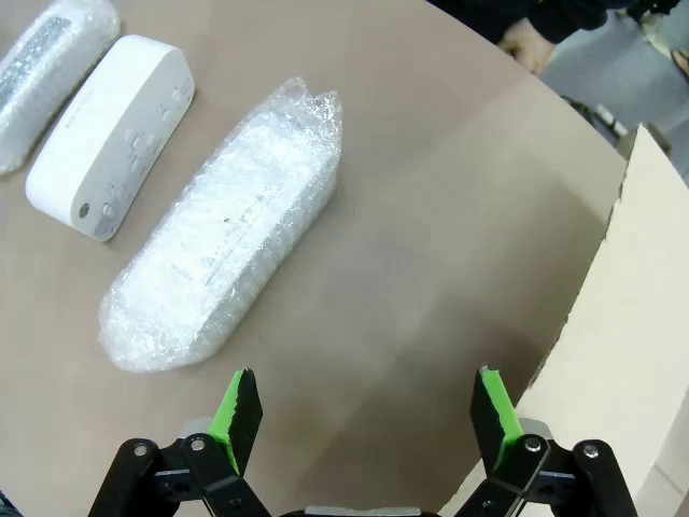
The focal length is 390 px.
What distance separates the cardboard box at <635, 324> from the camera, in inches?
5.9 inches.
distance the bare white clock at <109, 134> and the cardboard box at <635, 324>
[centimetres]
29.7 centimetres.
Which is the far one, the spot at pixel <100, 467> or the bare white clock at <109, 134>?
The spot at pixel <100, 467>.
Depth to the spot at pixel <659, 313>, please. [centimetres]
15.4 centimetres.
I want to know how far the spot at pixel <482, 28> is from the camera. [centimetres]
38.3 centimetres.
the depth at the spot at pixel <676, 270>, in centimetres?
16.1 centimetres.
